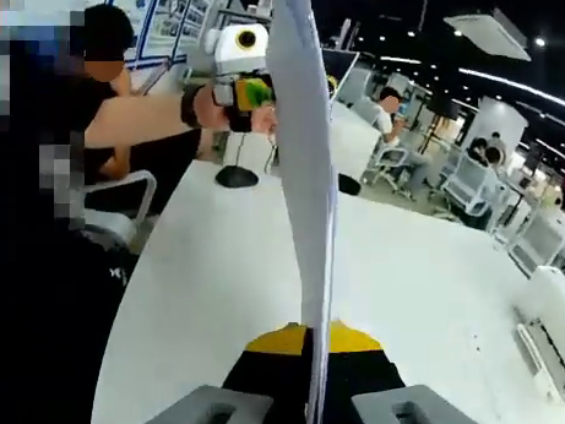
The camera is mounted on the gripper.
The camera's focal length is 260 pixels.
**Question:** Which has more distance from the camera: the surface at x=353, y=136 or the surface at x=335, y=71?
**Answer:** The surface at x=353, y=136.

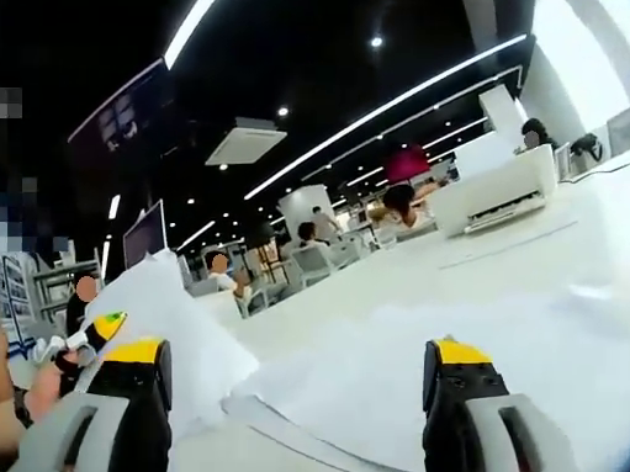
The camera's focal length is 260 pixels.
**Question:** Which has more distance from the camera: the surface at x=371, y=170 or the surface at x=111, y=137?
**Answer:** The surface at x=371, y=170.

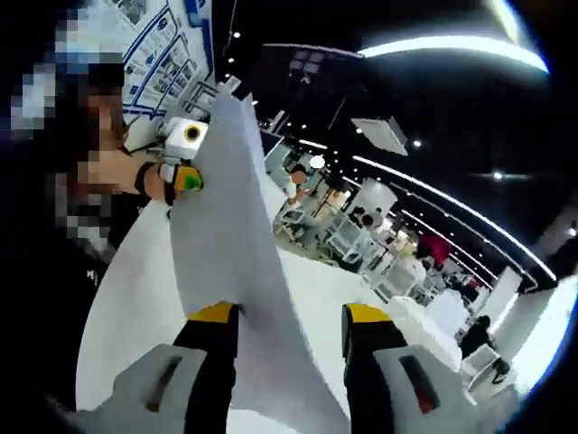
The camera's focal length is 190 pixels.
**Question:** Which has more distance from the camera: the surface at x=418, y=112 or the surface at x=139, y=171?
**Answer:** The surface at x=418, y=112.

